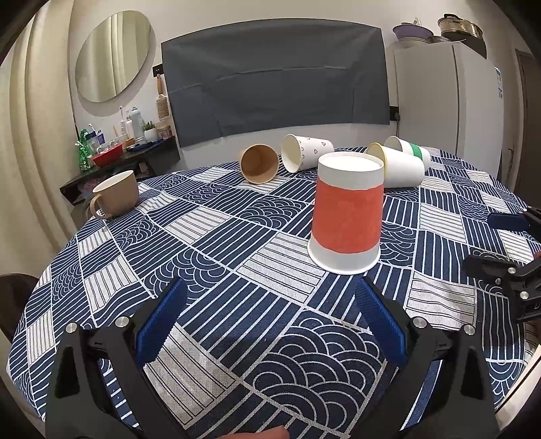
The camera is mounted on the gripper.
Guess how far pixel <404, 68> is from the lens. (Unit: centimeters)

About 72.2 centimeters from the camera.

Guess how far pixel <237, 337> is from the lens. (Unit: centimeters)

About 13.2 centimeters from the camera.

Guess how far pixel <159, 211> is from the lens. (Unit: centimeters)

About 32.5 centimeters from the camera.

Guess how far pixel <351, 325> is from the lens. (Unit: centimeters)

About 12.8 centimeters from the camera.

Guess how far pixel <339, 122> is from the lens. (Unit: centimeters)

About 95.5 centimeters from the camera.

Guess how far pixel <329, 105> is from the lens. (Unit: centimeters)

About 90.5 centimeters from the camera.

